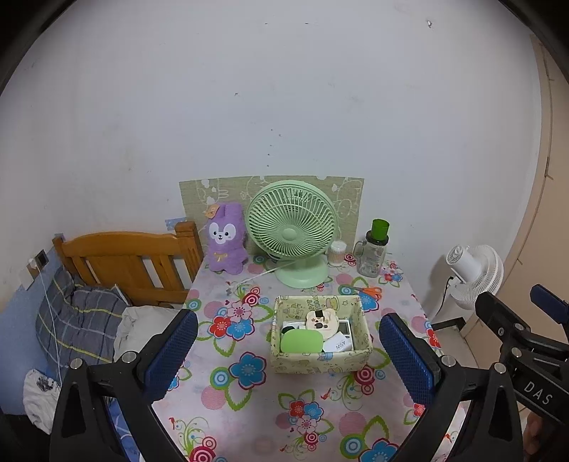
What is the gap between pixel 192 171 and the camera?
60.7cm

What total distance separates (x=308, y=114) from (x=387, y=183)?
0.336 metres

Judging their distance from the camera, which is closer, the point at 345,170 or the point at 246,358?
the point at 246,358

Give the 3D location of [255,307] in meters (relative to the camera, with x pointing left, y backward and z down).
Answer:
(0.088, -0.584, 0.161)

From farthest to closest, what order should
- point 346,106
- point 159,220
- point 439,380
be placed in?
point 159,220 → point 346,106 → point 439,380

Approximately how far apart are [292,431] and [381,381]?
0.221m

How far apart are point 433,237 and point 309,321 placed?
25.99 inches

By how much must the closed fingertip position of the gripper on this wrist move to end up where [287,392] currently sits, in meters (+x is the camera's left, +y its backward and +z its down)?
(-0.001, -0.254, 0.263)

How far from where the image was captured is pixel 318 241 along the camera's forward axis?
50.5cm

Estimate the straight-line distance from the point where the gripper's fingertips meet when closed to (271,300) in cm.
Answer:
48.8

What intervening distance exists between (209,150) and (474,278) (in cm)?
106.6

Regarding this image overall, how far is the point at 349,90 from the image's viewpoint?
47.7 cm

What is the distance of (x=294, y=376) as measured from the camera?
0.415 meters

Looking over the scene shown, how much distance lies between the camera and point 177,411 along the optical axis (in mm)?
322

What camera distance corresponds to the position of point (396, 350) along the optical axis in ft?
0.282

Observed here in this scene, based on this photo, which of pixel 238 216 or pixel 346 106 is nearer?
pixel 346 106

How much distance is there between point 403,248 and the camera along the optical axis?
31.32 inches

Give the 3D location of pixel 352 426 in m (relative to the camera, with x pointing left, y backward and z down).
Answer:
(-0.127, -0.307, 0.348)

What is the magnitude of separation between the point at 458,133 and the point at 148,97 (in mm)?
1034

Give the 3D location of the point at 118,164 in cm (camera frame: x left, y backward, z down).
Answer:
(59.6, -55.6, -30.0)

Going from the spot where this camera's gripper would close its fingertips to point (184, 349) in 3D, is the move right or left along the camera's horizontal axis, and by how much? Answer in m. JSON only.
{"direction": "left", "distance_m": 0.049}

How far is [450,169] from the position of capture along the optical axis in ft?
1.956

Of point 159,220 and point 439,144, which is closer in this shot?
point 439,144

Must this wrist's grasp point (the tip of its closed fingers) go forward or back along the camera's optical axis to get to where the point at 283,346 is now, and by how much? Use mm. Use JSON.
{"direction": "forward", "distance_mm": 306}

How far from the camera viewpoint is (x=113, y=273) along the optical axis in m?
0.789

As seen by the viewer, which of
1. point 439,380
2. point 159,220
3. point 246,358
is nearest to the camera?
point 439,380

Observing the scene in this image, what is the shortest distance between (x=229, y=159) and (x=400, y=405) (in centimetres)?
77.5
